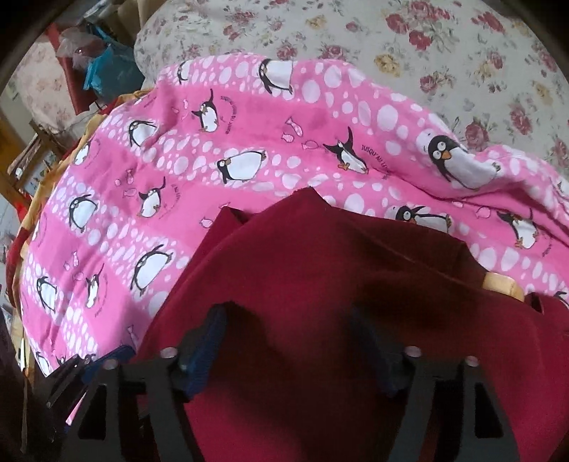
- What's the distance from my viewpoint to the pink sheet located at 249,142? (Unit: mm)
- 226 millimeters
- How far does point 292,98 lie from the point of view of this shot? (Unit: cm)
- 17.8 centimeters
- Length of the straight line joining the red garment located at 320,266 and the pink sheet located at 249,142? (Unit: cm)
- 18.4 centimeters
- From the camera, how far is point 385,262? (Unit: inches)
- 4.6 inches
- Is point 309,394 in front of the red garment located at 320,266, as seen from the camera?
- Yes
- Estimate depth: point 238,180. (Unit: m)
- 0.213 meters
